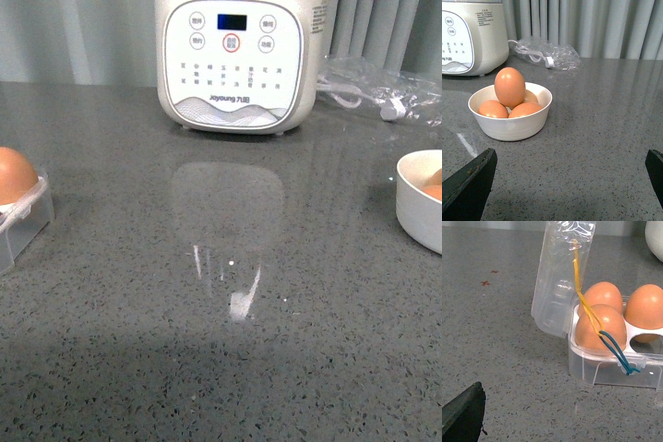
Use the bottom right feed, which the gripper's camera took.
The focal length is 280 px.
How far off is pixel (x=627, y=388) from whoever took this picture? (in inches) 9.0
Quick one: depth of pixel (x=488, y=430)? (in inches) 7.6
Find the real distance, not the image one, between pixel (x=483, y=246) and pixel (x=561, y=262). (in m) 0.440
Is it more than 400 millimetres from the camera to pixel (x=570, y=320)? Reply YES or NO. NO
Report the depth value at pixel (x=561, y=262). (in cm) 18.2
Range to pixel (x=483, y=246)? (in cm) 57.7
